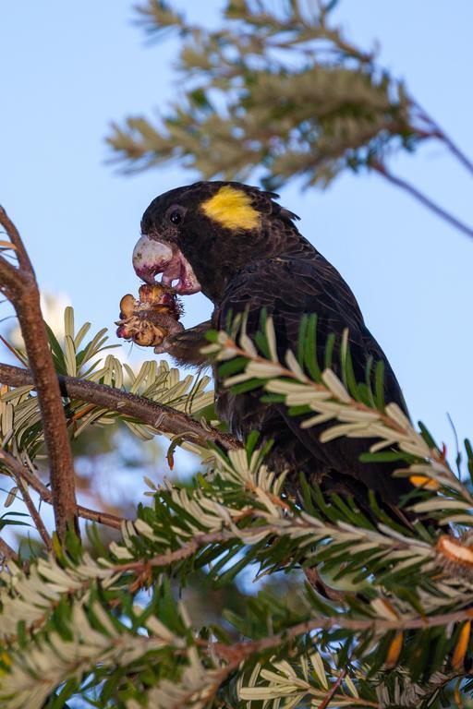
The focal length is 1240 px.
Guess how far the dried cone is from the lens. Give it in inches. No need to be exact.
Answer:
Its depth is about 42 inches.
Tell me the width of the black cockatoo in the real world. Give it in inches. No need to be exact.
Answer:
My estimate is 6 inches.
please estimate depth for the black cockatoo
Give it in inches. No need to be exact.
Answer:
Looks like 40 inches.
